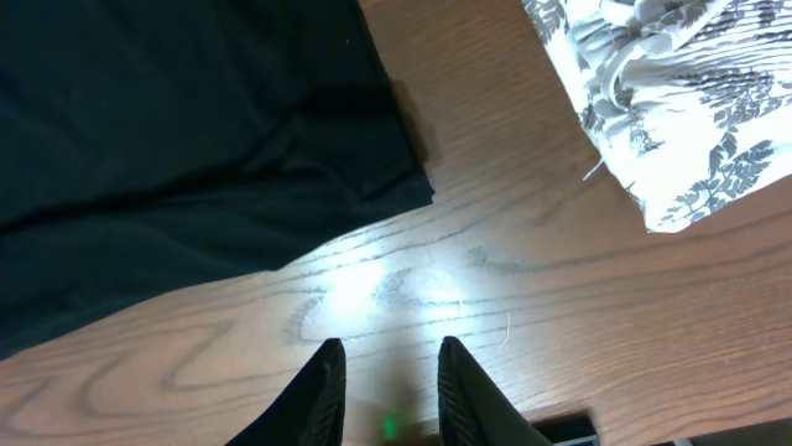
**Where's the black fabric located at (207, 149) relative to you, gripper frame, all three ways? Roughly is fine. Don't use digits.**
One hundred thirty millimetres left; one millimetre up; two hundred two millimetres forward.

